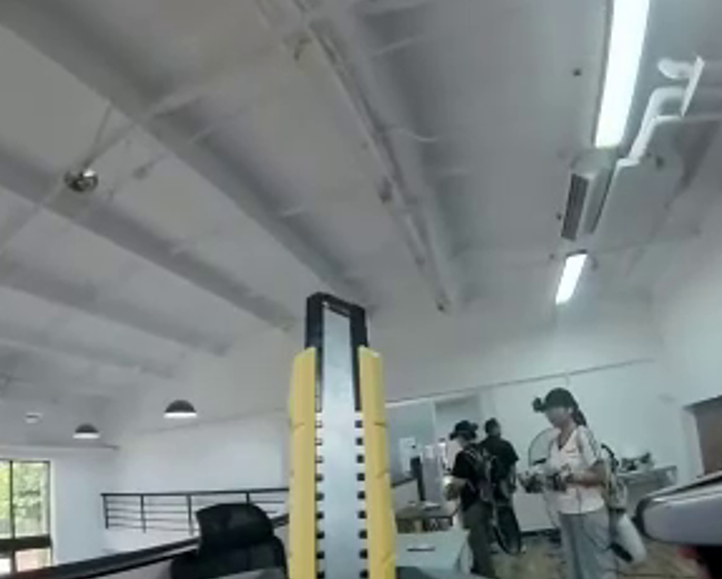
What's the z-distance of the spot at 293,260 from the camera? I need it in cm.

488 cm.

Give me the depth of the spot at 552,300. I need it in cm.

552 cm.

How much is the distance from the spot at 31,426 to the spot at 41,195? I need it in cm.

471 cm.

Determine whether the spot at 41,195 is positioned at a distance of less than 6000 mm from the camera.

Yep.

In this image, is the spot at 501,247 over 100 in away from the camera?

Yep.

